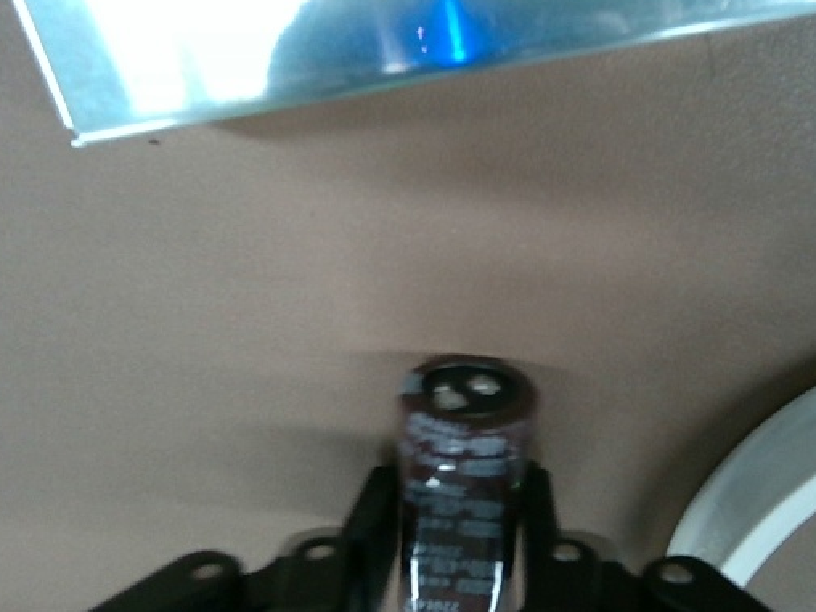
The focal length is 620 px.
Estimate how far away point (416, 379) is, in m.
0.14
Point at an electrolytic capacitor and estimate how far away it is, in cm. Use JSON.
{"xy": [458, 503], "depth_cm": 12.9}
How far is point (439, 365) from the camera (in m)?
0.14
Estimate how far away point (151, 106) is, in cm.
9.0
